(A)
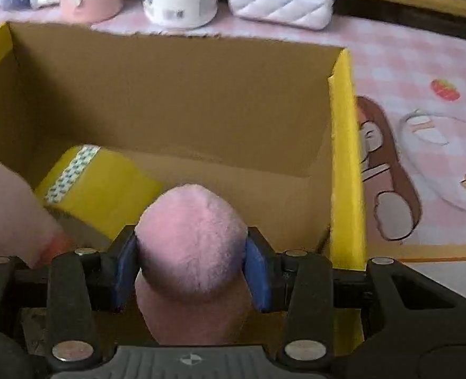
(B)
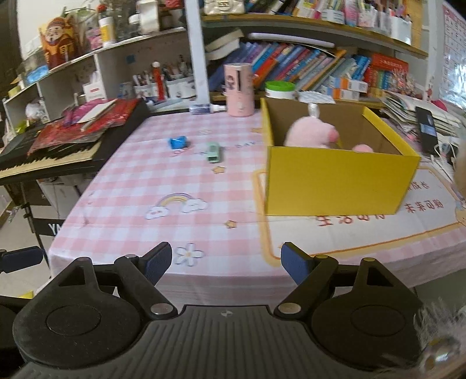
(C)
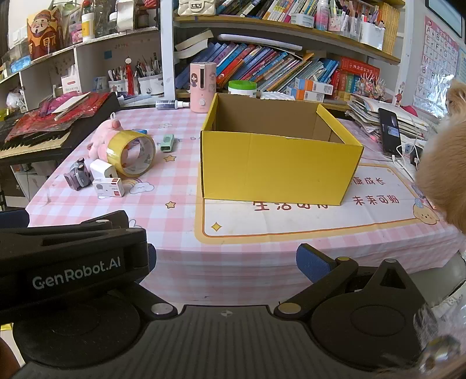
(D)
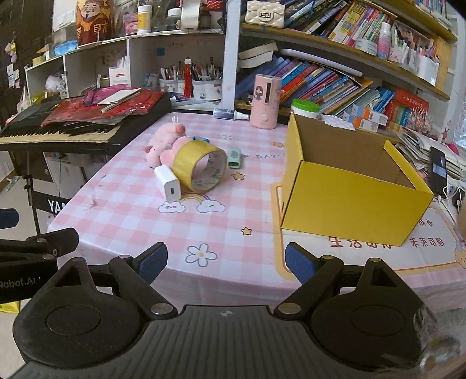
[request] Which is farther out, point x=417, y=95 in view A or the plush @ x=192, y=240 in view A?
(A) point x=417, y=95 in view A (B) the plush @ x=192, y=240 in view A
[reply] (A)
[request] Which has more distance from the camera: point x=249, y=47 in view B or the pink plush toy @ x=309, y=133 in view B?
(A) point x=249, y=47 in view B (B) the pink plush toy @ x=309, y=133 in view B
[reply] (A)
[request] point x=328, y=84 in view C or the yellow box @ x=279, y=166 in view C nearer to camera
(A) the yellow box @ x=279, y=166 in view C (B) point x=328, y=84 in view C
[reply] (A)
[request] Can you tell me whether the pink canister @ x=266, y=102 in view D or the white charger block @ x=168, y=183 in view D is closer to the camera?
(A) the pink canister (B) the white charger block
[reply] (B)
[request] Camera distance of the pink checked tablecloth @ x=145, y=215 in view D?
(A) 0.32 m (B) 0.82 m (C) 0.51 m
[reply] (A)
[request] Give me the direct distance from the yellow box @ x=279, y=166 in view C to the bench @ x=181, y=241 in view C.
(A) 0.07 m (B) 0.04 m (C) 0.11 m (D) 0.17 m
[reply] (D)
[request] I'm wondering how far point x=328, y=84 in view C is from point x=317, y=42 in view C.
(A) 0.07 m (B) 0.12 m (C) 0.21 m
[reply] (C)
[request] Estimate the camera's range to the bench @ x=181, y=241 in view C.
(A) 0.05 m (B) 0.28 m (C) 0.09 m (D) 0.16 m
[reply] (B)
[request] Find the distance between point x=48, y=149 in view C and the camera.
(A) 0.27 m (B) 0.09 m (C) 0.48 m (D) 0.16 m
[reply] (C)
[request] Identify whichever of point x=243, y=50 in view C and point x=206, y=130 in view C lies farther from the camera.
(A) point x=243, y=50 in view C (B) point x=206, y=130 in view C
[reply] (A)
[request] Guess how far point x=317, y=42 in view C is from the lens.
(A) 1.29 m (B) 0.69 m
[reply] (B)
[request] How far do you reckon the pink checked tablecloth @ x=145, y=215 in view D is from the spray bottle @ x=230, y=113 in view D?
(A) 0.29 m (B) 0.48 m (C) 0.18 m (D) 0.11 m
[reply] (B)
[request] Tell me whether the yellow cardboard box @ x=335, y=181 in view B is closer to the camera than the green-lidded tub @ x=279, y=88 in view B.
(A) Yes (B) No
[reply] (A)
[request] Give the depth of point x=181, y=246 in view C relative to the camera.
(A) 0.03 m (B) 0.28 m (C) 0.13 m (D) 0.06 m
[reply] (B)
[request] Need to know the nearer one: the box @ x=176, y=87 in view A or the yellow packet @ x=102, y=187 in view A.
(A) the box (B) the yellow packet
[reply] (B)
